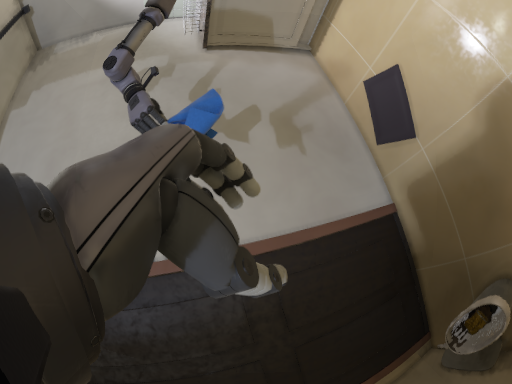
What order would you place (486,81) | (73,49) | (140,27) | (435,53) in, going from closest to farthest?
(140,27), (486,81), (435,53), (73,49)

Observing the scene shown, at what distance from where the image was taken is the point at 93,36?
1307mm

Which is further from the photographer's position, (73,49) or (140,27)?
(73,49)

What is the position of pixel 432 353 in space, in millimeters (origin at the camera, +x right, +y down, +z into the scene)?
(1046, 957, 835)

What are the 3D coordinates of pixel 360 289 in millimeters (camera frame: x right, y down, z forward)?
(501, 468, 959)

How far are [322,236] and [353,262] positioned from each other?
20.7 cm

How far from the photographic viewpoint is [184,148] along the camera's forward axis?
0.323 ft

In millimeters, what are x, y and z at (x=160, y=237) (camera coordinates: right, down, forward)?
(-33, 16, 73)

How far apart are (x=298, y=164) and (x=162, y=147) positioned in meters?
1.121

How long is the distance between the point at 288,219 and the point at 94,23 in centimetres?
222.8

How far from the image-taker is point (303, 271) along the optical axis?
0.943m

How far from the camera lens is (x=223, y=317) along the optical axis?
0.802m

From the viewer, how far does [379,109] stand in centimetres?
117.9

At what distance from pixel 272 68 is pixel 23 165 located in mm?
1719

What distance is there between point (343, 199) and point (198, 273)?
116.6cm

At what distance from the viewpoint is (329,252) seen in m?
1.010

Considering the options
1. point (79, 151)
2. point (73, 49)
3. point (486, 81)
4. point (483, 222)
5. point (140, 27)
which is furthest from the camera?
point (73, 49)

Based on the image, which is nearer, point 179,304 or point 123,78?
point 123,78

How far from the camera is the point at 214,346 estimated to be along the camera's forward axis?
0.746 m

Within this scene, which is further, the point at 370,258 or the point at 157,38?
the point at 157,38

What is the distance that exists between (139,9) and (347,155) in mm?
2031

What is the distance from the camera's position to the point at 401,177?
1132mm

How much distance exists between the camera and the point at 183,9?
1352 mm
